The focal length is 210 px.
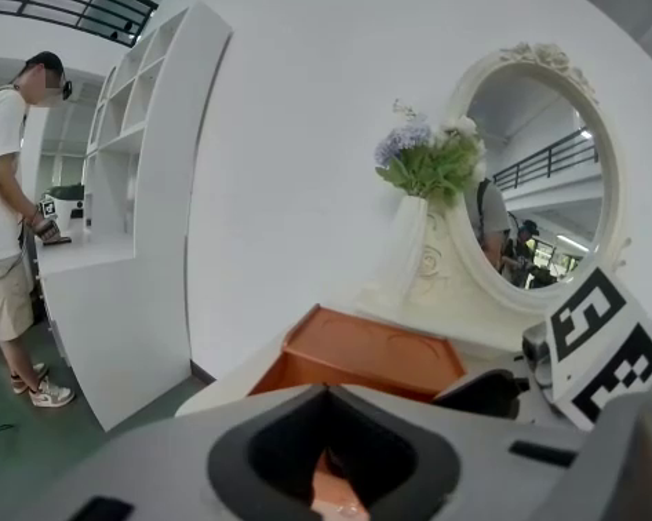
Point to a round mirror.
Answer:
(538, 164)

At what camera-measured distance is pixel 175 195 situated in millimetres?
761

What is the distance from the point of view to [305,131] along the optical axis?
23.34 inches

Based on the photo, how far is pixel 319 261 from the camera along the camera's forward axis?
0.613 metres

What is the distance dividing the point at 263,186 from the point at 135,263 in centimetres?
58.2

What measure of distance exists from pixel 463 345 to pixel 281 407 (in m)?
0.373

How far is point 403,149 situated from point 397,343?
319mm

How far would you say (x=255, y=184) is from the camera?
2.238ft

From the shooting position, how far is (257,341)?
74.8cm

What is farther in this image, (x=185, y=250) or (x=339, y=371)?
(x=185, y=250)

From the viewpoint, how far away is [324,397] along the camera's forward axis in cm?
9.1

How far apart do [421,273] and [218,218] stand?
740 millimetres

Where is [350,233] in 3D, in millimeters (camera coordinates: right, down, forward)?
(68, -74, 568)

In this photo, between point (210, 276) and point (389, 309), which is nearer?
point (389, 309)

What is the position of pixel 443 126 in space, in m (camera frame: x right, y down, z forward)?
(0.197, -0.234, 0.300)

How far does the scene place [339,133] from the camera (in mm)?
551

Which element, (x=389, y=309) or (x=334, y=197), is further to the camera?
(x=334, y=197)

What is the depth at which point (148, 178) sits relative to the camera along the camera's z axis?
0.625 m
